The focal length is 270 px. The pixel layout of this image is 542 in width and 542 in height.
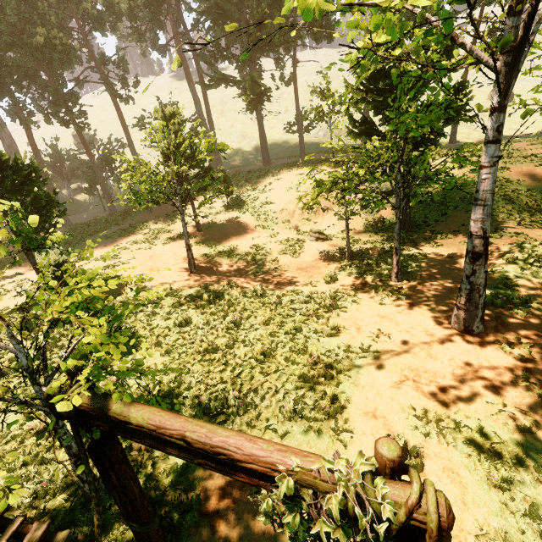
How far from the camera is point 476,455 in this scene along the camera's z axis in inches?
203

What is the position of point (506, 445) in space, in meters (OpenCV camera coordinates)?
(4.66, 3.45, 5.37)

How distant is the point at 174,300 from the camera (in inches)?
471

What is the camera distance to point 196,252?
18141 mm

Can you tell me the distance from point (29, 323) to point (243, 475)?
13.4m

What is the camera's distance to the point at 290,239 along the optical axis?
1812 centimetres

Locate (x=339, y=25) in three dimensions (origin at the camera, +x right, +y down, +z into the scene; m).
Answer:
(1.12, -4.03, 4.45)

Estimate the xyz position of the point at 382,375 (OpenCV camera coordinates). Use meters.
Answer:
(2.87, 2.70, 6.98)

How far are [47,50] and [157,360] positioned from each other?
1232 inches

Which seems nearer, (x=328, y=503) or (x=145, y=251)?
(x=328, y=503)

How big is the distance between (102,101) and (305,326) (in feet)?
317

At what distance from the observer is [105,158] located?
30.6 meters

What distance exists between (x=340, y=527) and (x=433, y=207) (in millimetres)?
21506

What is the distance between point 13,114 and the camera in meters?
26.0

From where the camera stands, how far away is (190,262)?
48.0 feet

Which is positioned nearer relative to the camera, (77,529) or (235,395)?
(77,529)

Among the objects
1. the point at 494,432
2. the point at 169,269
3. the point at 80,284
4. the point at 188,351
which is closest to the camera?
the point at 80,284

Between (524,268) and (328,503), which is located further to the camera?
(524,268)

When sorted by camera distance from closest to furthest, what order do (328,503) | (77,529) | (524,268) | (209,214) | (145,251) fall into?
(328,503)
(77,529)
(524,268)
(145,251)
(209,214)

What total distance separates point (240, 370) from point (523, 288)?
34.1 feet

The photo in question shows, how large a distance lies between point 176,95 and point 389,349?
3230 inches

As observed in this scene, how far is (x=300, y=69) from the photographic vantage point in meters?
71.4

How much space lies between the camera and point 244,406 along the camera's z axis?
255 inches
